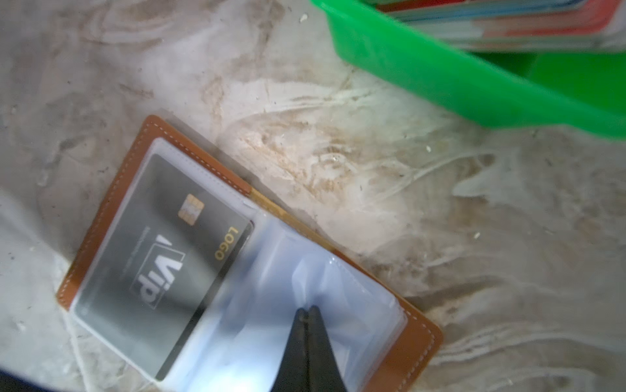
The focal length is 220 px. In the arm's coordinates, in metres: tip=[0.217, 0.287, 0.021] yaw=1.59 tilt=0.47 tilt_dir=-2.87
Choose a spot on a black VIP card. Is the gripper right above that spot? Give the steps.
Black VIP card: at (176, 257)
Spot straight below the gripper: (311, 310)
Gap right in the picture ≈ -0.059 m
Gap up in the picture ≈ 0.024 m
Picture right, in the arm's axes = (cos(yaw), sin(yaw)) = (cos(1.59), sin(1.59)) = (-0.019, 1.000)
Picture up, in the arm's axes = (-sin(yaw), cos(yaw)) = (-1.000, -0.019)
Move = gap right × picture right + gap up × picture up = -0.059 × (-0.019, 1.000) + 0.024 × (-1.000, -0.019) = (-0.023, -0.059) m
Goal = tip + move = (0.217, 0.287) + (-0.023, -0.059) = (0.194, 0.228) m
Length of the move = √((-0.023)² + (-0.059)²) = 0.063 m
Lined up (within 0.02 m)? 0.063 ≥ 0.02, so no
